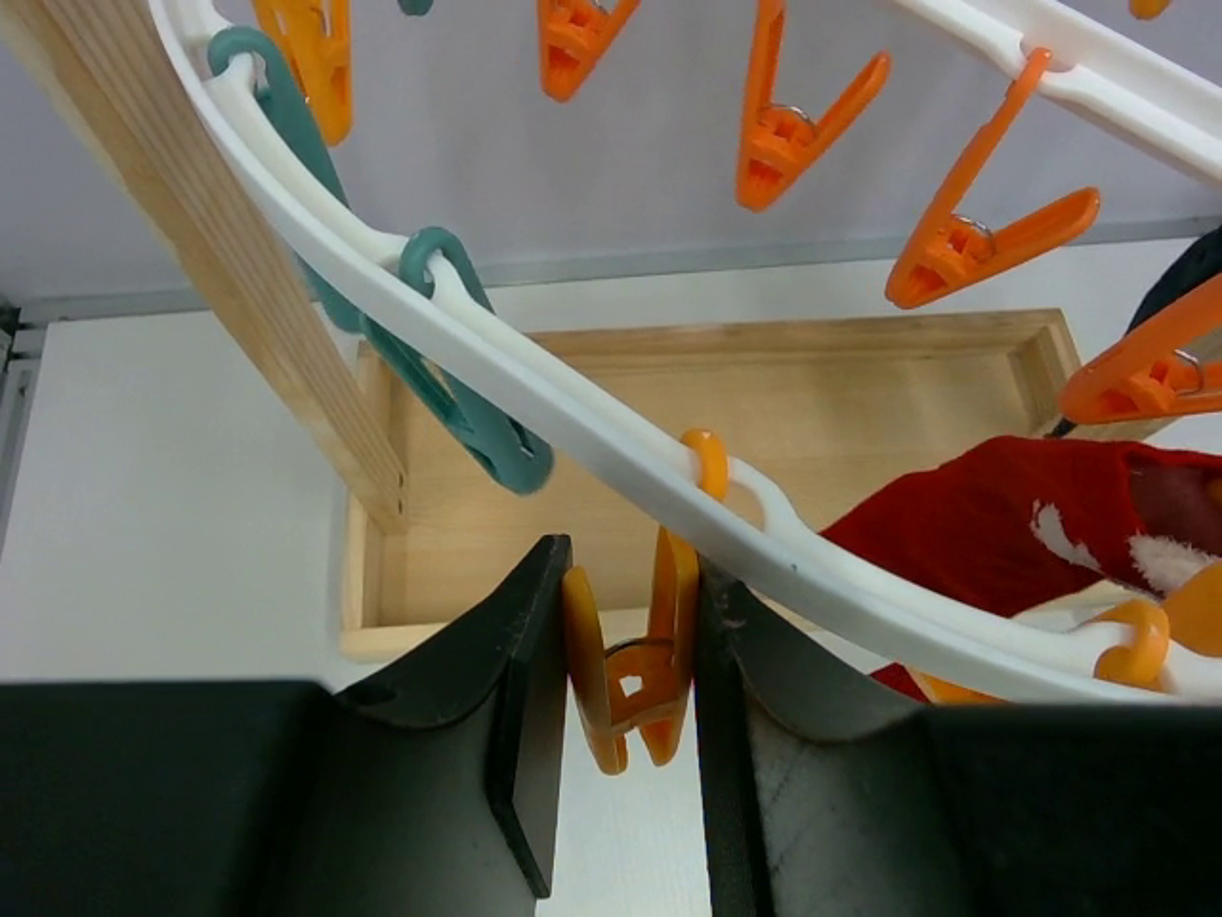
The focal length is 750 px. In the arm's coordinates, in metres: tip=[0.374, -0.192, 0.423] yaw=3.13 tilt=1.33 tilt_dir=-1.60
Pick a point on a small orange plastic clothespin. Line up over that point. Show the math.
Small orange plastic clothespin: pixel (655, 658)
Going straight down, the gripper lands at: (625, 555)
Gap right in the image ≈ 0.005 m
Gap up in the image ≈ -0.023 m
Image right, in the arm's axes = (cos(yaw), sin(yaw)) = (cos(3.13), sin(3.13)) = (-1.000, 0.012)
Image up, in the arm's axes = (-sin(yaw), cos(yaw)) = (-0.012, -1.000)
Move = gap right × image right + gap up × image up = 0.005 × (-1.000, 0.012) + (-0.023) × (-0.012, -1.000) = (-0.005, 0.023) m
Goal = tip + move = (0.374, -0.192) + (-0.005, 0.023) = (0.369, -0.169) m
Length of the move = √((-0.005)² + 0.023²) = 0.024 m
Lined up already (within 0.02 m)? 0.024 ≥ 0.02, so no
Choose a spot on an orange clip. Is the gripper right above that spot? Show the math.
Orange clip: pixel (951, 253)
Going straight down, the gripper lands at: (625, 555)
Gap right in the image ≈ 0.090 m
Gap up in the image ≈ 0.090 m
Image right, in the arm's axes = (cos(yaw), sin(yaw)) = (cos(3.13), sin(3.13)) = (-1.000, 0.012)
Image up, in the arm's axes = (-sin(yaw), cos(yaw)) = (-0.012, -1.000)
Move = gap right × image right + gap up × image up = 0.090 × (-1.000, 0.012) + 0.090 × (-0.012, -1.000) = (-0.091, -0.089) m
Goal = tip + move = (0.374, -0.192) + (-0.091, -0.089) = (0.283, -0.281) m
Length of the move = √((-0.091)² + (-0.089)²) = 0.127 m
Lined up (within 0.02 m)? 0.127 ≥ 0.02, so no
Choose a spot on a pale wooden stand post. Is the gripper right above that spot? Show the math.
Pale wooden stand post: pixel (96, 52)
Going straight down, the gripper lands at: (625, 555)
Gap right in the image ≈ -0.143 m
Gap up in the image ≈ 0.137 m
Image right, in the arm's axes = (cos(yaw), sin(yaw)) = (cos(3.13), sin(3.13)) = (-1.000, 0.012)
Image up, in the arm's axes = (-sin(yaw), cos(yaw)) = (-0.012, -1.000)
Move = gap right × image right + gap up × image up = -0.143 × (-1.000, 0.012) + 0.137 × (-0.012, -1.000) = (0.141, -0.139) m
Goal = tip + move = (0.374, -0.192) + (0.141, -0.139) = (0.515, -0.331) m
Length of the move = √(0.141² + (-0.139)²) = 0.198 m
Lined up (within 0.02 m)? 0.198 ≥ 0.02, so no
